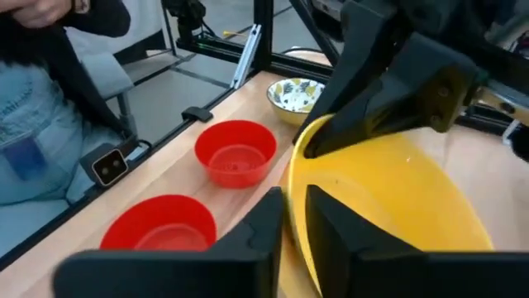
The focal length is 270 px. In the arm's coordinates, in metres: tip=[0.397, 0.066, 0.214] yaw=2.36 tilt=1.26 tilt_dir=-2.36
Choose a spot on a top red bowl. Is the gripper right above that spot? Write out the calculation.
Top red bowl: pixel (235, 146)
Spot straight below the gripper: (290, 196)
Error right in the image ~ -0.055 m
Error up in the image ~ 0.285 m
Image right, in the arm's axes = (cos(yaw), sin(yaw)) = (cos(2.36), sin(2.36)) = (-0.710, 0.704)
Image up, in the arm's axes = (-sin(yaw), cos(yaw)) = (-0.704, -0.710)
Move = error right * image right + error up * image up = -0.055 * (-0.710, 0.704) + 0.285 * (-0.704, -0.710) = (-0.162, -0.241) m
New position = tip + move = (0.397, 0.066) + (-0.162, -0.241) = (0.235, -0.175) m
Length of the move = sqrt((-0.162)**2 + (-0.241)**2) = 0.290 m
Lined up (within 0.02 m)? 0.290 >= 0.02, so no
